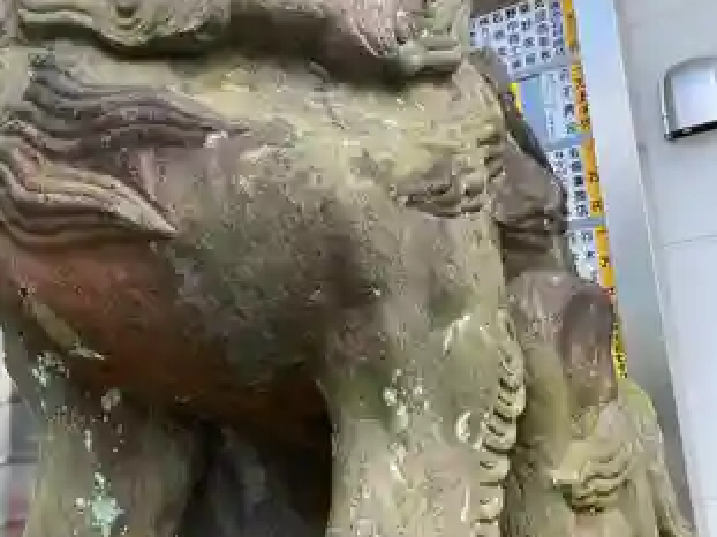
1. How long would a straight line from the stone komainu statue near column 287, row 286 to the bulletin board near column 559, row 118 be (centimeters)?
149.6cm
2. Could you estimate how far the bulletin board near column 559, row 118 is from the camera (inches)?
111.5in
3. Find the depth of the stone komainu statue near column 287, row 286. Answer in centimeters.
142.8cm
